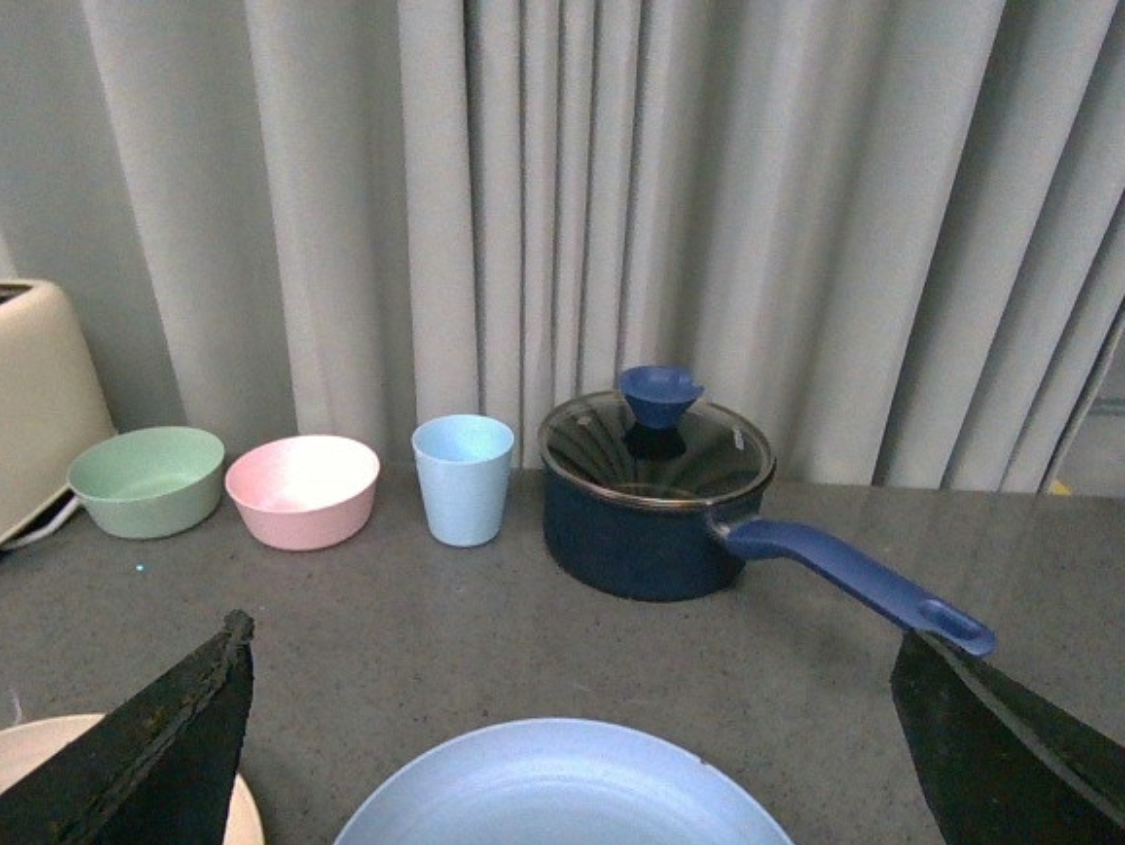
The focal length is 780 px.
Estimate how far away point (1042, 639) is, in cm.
51.6
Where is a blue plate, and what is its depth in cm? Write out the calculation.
Location: (559, 836)
Edges: (345, 826), (779, 826)
Span in the image = 779 − 345 = 434 px
Physical span ≈ 20.0 cm
Depth = focal length × physical span / span in the image = 780 × 20.0 / 434 = 35.9 cm
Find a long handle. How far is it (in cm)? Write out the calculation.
Location: (851, 577)
Edges: (732, 522), (995, 638)
Span in the image = √((995 − 732)² + (638 − 522)²) = 287 px
Physical span ≈ 16.5 cm
Depth = focal length × physical span / span in the image = 780 × 16.5 / 287 = 44.8 cm
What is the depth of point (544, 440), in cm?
56.5
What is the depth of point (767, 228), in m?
0.577
